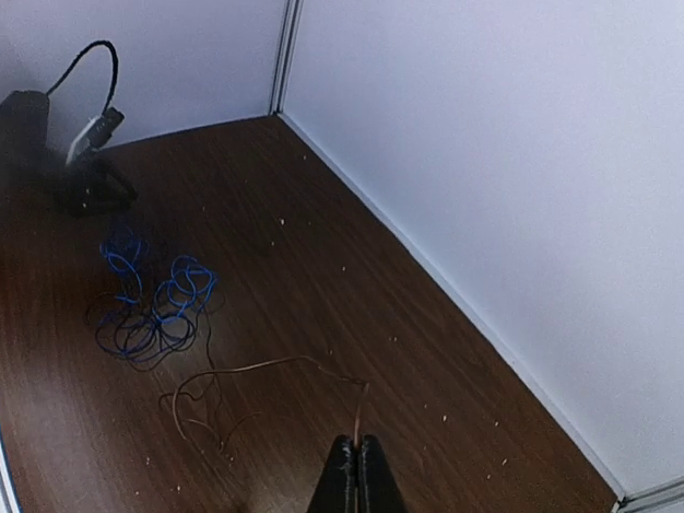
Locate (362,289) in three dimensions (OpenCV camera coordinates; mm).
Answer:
(32, 52, 582)

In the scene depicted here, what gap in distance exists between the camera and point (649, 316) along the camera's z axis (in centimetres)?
36.2

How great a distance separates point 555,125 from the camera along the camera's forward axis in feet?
1.334

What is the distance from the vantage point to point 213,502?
329 millimetres

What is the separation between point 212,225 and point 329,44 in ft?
1.484

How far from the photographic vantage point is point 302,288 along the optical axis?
1.823 ft

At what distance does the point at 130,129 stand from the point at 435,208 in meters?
0.694

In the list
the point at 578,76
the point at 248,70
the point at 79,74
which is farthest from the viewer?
the point at 248,70

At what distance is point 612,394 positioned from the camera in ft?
1.394

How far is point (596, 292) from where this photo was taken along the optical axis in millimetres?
423

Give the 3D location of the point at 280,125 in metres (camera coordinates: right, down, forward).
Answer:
(-0.152, -0.319, 0.860)

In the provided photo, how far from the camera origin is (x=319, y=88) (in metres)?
0.772

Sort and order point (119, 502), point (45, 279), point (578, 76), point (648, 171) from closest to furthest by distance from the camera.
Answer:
point (119, 502) → point (648, 171) → point (578, 76) → point (45, 279)

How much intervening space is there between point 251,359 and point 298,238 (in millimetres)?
234

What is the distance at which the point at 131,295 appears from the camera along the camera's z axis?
471 mm

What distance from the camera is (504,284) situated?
1.802 feet

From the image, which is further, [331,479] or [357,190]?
[357,190]

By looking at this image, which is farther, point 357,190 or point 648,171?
point 357,190

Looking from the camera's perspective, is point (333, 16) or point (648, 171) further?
point (333, 16)

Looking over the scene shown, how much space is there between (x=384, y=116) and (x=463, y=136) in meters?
0.179

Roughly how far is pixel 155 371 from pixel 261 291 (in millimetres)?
194

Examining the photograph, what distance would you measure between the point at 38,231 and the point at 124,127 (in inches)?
13.45

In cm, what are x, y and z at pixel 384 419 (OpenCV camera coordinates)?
(5.4, 21.0, 44.6)
